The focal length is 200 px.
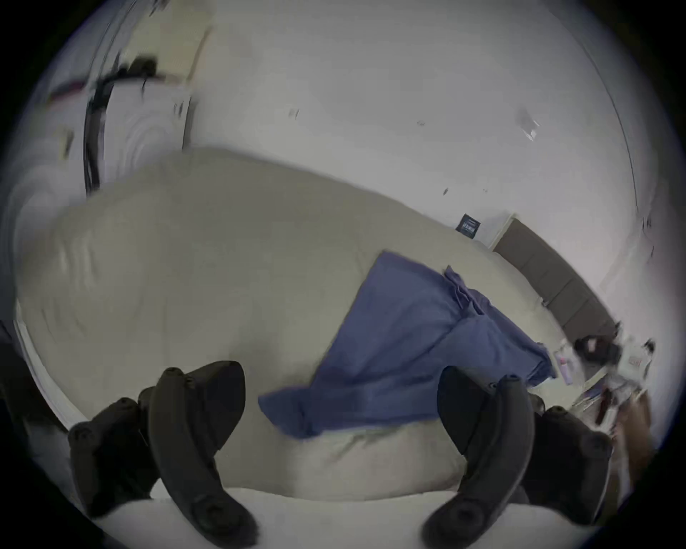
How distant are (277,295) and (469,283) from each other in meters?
0.57

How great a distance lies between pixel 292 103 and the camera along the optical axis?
782 mm

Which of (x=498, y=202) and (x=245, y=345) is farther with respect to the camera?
(x=498, y=202)

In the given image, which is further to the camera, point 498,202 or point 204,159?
point 498,202

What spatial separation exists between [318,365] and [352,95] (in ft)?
3.80

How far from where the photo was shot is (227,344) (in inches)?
7.87

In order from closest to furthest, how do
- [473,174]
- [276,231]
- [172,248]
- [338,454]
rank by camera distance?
[338,454] < [172,248] < [276,231] < [473,174]

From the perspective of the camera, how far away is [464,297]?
428 mm

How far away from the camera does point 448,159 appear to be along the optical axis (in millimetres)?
967

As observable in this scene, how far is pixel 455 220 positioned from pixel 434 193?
0.870 ft

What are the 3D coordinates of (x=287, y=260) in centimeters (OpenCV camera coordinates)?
(-9.6, -2.6, 34.1)

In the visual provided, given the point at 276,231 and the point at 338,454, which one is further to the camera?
the point at 276,231

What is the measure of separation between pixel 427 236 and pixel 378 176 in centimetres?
51.4

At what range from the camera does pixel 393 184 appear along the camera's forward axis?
1079 millimetres

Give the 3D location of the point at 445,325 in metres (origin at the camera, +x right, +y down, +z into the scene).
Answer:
(0.189, 0.093, 0.339)

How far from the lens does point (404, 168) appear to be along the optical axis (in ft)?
3.35

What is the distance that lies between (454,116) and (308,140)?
0.84 m

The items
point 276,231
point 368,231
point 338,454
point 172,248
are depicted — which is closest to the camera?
point 338,454

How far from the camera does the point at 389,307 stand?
13.13 inches

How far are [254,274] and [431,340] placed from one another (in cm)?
29.3

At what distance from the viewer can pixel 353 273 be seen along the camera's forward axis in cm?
37.8

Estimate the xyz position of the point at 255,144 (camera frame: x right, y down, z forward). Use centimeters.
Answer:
(-48.6, -72.3, 90.6)

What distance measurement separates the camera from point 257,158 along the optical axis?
33.94 inches
